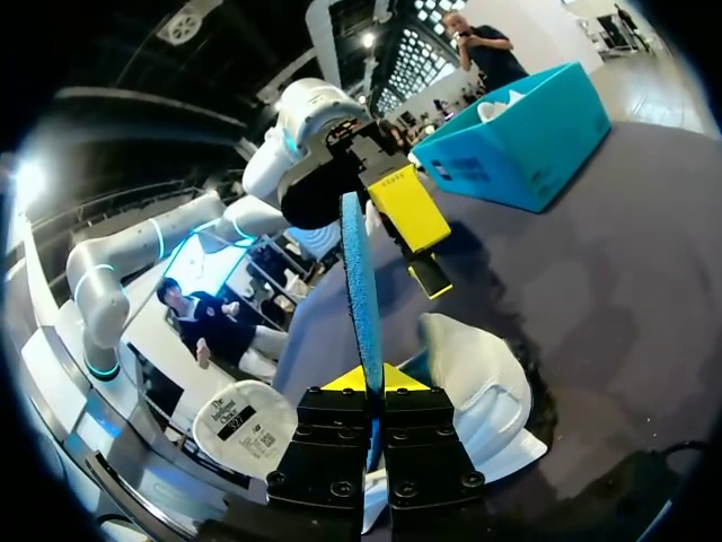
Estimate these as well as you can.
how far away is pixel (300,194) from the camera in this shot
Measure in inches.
Along the camera's viewing axis, pixel (300,194) is 7.4 in out.
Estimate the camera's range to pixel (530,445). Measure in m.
The depth of pixel (530,445) is 0.097 m.
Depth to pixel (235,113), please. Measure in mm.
Pixel (235,113) lies at roughly 4026 mm from the camera.
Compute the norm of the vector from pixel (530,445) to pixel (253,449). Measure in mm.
The segment joining pixel (530,445) and pixel (253,449) has a length of 190 mm.
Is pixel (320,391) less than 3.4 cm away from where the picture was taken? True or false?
False
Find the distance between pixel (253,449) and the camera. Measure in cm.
The z-distance from the camera to pixel (253,449) is 12.2 cm.
